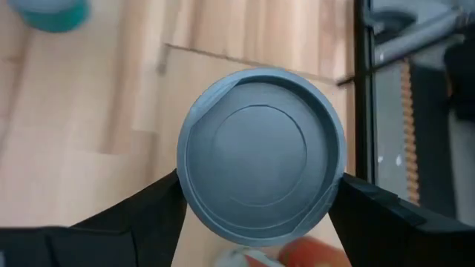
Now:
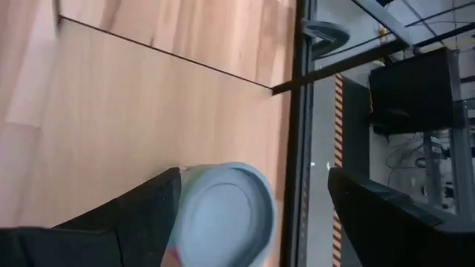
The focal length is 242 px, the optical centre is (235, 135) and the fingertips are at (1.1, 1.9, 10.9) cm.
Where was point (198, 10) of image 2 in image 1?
[261, 19]
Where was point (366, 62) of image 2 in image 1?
[439, 40]
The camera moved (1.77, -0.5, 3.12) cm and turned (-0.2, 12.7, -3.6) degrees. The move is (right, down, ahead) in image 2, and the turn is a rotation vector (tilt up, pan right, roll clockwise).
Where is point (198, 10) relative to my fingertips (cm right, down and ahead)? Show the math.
Same point in image 1: (261, 19)
Lens distortion: small, but the shift is too small to rely on once the turn is undone
Estimated depth ≈ 28.5 cm
Right of the camera = (x − centre x) × depth / focal length = (198 − 235) × 28.5 / 242 = -4.4 cm
Down from the camera = (y − centre y) × depth / focal length = (10 − 135) × 28.5 / 242 = -14.7 cm
From the fingertips = (right, down, depth) − fingertips = (-4.4, -14.7, 28.5) − (1.1, 1.9, 10.9) = (-5.5, -16.6, 17.6) cm
Would the fingertips close on that exact spot? no
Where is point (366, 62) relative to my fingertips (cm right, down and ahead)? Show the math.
Same point in image 1: (439, 40)
Lens distortion: small
With the camera's turn undone = (439, 40) rotated by (0.2, -12.7, 3.6) degrees = (365, 62)
Disparity in x = 365 − 366 = -1 px, too small to triangulate
Estimated depth ≈ 19.2 cm
Right of the camera = (x − centre x) × depth / focal length = (366 − 235) × 19.2 / 242 = 10.4 cm
Down from the camera = (y − centre y) × depth / focal length = (62 − 135) × 19.2 / 242 = -5.8 cm
From the fingertips = (right, down, depth) − fingertips = (10.4, -5.8, 19.2) − (1.1, 1.9, 10.9) = (9.3, -7.7, 8.3) cm
Would the fingertips close on that exact spot? no
